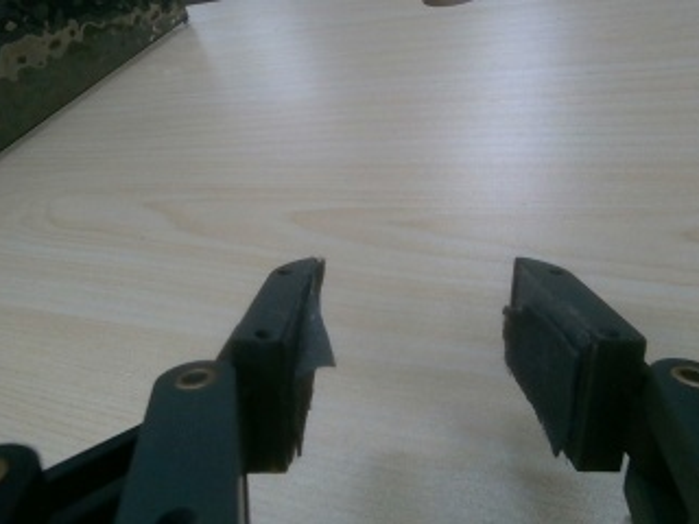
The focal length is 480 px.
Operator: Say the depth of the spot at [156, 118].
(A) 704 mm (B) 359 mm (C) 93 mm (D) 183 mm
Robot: B
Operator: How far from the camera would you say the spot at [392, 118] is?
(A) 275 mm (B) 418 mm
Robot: A
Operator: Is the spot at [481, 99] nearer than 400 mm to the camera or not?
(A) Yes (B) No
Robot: A
